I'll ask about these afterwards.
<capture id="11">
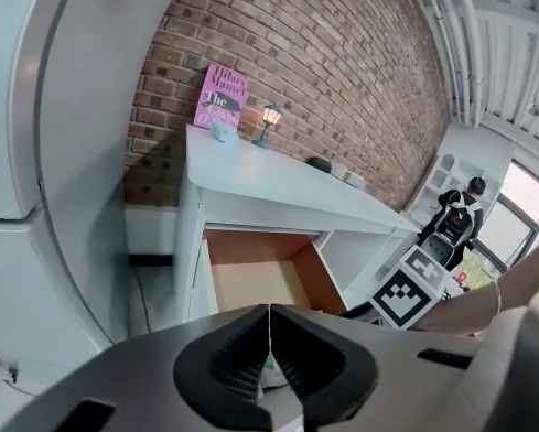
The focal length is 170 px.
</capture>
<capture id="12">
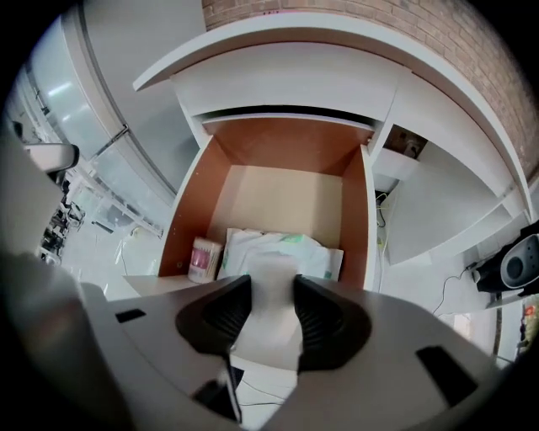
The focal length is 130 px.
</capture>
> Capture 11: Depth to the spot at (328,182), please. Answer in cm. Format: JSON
{"estimate_cm": 52.6}
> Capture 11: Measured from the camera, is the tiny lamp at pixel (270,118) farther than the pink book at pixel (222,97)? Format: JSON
{"estimate": true}
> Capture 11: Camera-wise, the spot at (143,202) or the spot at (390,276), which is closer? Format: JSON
{"estimate": "spot at (390,276)"}
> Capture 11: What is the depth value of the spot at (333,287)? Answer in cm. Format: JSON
{"estimate_cm": 36.1}
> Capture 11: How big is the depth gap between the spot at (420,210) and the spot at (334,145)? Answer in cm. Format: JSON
{"estimate_cm": 108.6}
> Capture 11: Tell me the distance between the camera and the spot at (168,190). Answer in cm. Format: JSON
{"estimate_cm": 66.8}
